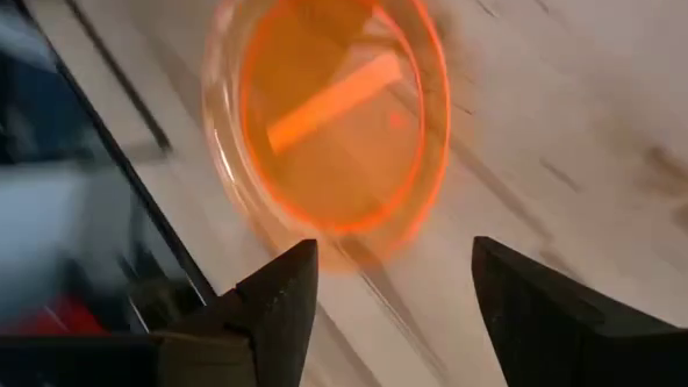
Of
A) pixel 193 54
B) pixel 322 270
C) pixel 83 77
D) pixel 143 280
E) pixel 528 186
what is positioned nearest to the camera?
pixel 528 186

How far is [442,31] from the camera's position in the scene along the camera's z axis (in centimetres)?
14.7

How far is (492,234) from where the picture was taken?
0.502 feet

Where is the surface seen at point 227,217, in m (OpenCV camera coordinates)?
(-0.082, 0.017, 0.270)

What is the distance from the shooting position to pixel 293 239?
23.1cm

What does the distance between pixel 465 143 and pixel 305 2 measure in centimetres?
10.6

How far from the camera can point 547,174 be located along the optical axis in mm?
135

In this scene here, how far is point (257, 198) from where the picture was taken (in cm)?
24.3

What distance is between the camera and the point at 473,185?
0.502 ft

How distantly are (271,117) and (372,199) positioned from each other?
79 millimetres

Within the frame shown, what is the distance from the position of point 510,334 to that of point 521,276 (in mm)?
14

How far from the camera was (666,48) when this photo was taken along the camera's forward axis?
10.7 centimetres

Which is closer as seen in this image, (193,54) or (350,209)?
(350,209)

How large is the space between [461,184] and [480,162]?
0.01 metres

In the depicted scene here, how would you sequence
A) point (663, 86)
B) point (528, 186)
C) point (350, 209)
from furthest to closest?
point (350, 209) → point (528, 186) → point (663, 86)

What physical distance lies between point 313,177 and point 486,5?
0.12 m

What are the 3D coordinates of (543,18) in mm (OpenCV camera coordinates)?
(68, -60, 124)

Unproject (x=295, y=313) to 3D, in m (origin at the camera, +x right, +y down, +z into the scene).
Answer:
(-0.010, 0.025, 0.080)

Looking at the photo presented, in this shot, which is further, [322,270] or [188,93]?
[188,93]

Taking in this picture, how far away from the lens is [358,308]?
211mm

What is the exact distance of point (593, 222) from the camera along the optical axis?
129 millimetres

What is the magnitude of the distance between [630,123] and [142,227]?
355 mm
